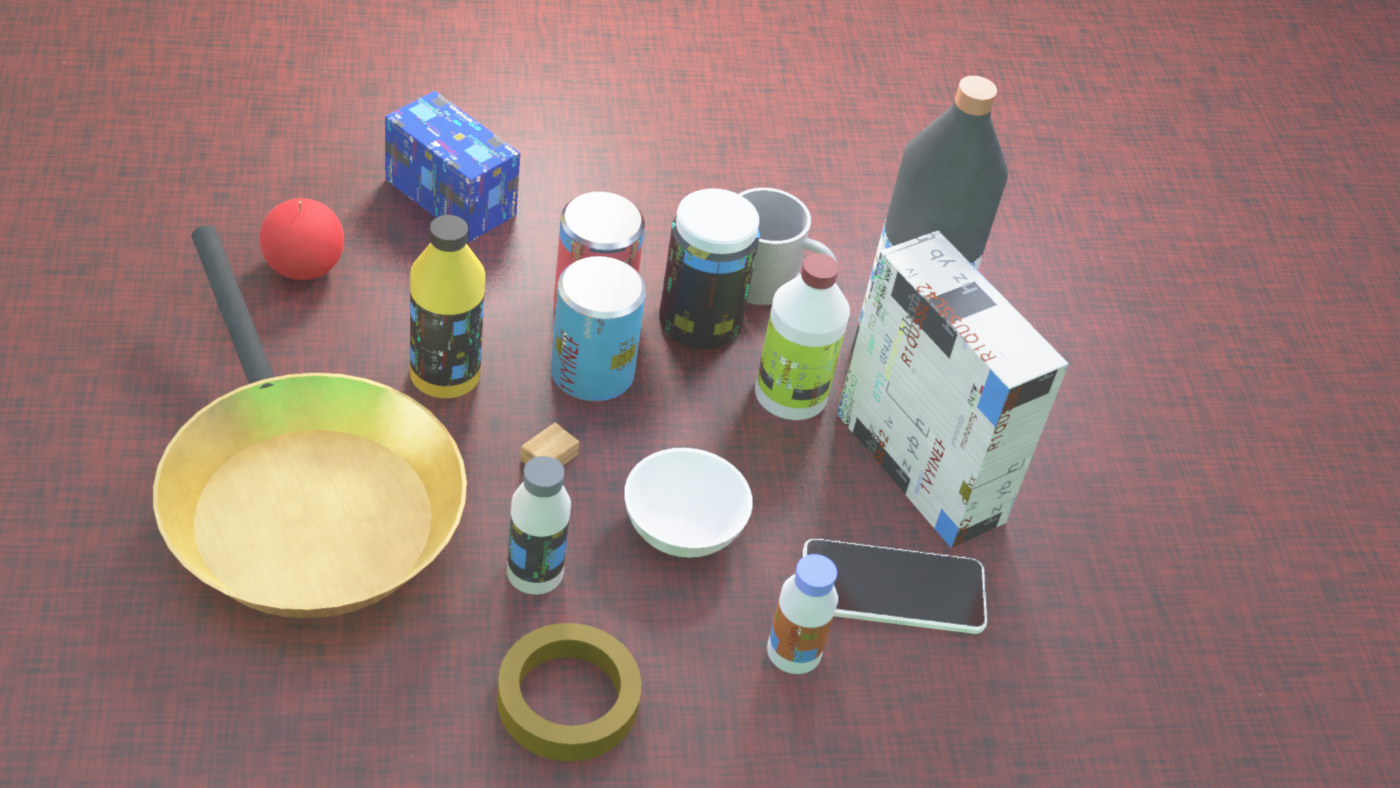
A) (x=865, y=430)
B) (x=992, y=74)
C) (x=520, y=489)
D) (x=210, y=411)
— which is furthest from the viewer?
(x=992, y=74)

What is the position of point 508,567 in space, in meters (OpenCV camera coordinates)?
(-0.151, 0.137, 1.402)

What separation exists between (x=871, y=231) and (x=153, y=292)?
68.0 cm

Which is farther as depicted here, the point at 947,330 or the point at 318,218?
the point at 318,218

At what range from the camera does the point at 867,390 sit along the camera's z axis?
151.8cm

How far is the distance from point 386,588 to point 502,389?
26.8cm

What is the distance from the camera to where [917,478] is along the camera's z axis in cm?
149.6

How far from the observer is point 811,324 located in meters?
1.484

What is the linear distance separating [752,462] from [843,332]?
0.136 metres

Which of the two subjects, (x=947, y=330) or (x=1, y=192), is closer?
(x=947, y=330)

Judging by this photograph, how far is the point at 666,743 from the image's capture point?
132.5 centimetres

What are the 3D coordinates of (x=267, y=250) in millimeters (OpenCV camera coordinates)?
(-382, -127, 1570)

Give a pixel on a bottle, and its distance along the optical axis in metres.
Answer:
[803, 341], 1.494 metres

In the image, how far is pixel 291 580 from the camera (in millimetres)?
1379

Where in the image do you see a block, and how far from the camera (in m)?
(551, 445), 1.484 m

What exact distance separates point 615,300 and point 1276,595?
609mm

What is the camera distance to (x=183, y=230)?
1.632m

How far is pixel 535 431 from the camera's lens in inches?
59.79

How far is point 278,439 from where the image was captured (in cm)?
147.3
